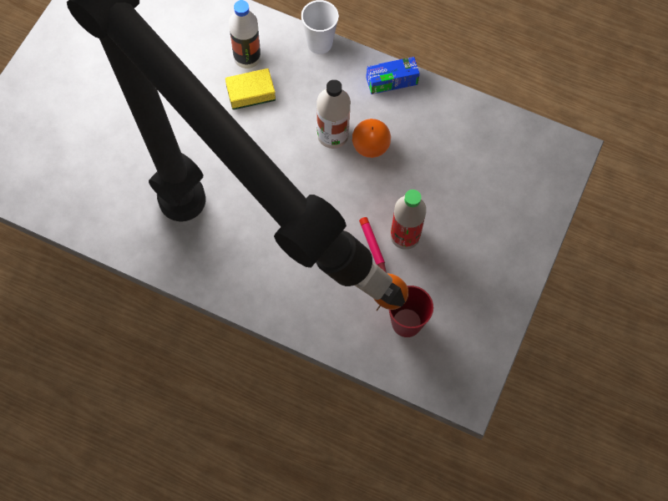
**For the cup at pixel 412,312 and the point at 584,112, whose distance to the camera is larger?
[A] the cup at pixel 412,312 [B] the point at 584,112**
[B]

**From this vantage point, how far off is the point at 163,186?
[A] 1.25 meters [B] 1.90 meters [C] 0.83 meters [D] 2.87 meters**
[B]

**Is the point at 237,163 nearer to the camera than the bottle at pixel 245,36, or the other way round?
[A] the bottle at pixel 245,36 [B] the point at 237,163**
[B]

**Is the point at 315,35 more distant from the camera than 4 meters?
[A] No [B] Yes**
[A]

